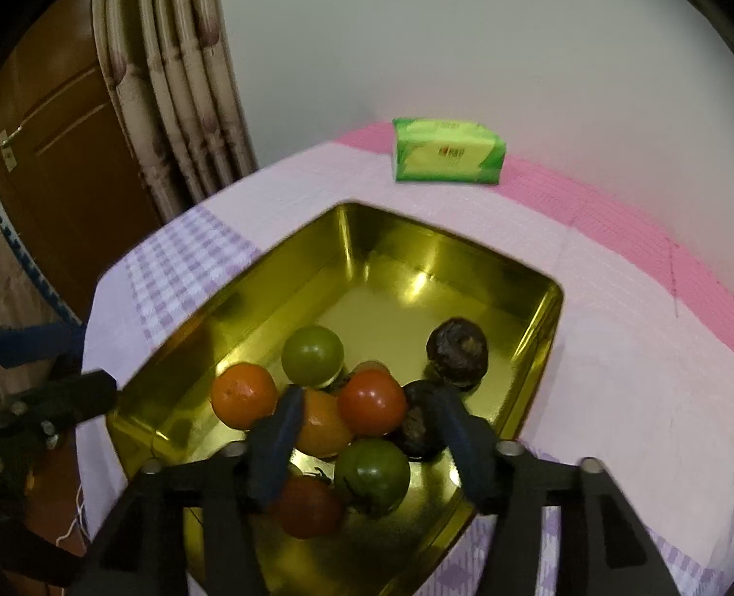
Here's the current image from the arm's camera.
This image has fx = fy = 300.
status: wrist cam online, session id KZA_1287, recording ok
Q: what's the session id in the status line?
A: KZA_1287
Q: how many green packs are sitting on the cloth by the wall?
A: One
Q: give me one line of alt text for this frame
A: A gripper reaches over a gold-coloured tray of mixed round fruit on a pink, white and purple cloth.
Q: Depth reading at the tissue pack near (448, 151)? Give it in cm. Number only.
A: 30.5
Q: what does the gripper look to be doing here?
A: Probably picking or placing fruit
